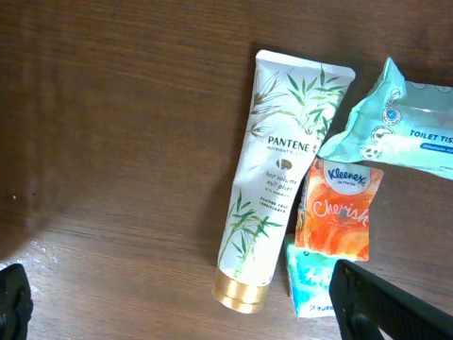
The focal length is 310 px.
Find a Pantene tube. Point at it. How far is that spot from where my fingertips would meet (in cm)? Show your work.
Where the fingertips would meet: pixel (179, 279), depth ≈ 9.5 cm
Pantene tube: pixel (299, 88), depth ≈ 23.4 cm
Ahead = object depth − fingertip depth = 23.4 − 9.5 = 13.9 cm
Right of the fingertips ≈ 9.1 cm
Down from the fingertips ≈ -9.7 cm
Straight-line distance = √(ahead² + right² + down²) = √(13.9² + 9.1² + (-9.7)²) = 19.2 cm
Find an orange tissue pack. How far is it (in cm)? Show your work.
Position in the image: (342, 183)
Opposite edges: (330, 255), (345, 164)
Size in pixels = √((345 − 330)² + (255 − 164)²) = 92 px
Physical size ≈ 7.2 cm
Distance = focal length × physical size ÷ size in pixels = 310 × 7.2 ÷ 92 = 24.3 cm
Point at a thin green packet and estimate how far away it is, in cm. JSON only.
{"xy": [414, 124], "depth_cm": 21.0}
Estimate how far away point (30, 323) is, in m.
0.354
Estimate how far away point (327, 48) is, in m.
0.244
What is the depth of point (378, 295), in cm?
7.5
